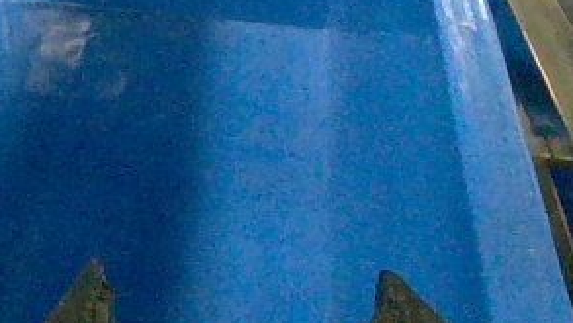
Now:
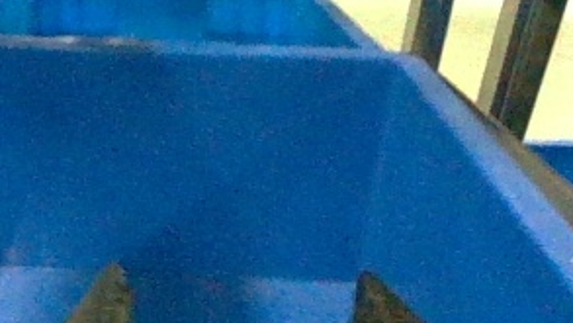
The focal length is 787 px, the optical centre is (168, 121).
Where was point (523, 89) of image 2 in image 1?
out of view
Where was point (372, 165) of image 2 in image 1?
out of view
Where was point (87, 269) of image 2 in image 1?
[49, 0]
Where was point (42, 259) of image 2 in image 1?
out of view
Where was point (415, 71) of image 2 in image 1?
out of view
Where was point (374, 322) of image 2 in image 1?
on the gripper
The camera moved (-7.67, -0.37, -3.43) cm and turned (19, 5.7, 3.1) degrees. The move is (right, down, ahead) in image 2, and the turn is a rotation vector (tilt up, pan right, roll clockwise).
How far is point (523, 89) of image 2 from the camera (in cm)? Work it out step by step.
In image 1: out of view, so can't triangulate
Estimated depth ≈ 87.5 cm
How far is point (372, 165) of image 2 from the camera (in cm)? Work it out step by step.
In image 1: out of view, so can't triangulate
Estimated depth ≈ 51.4 cm
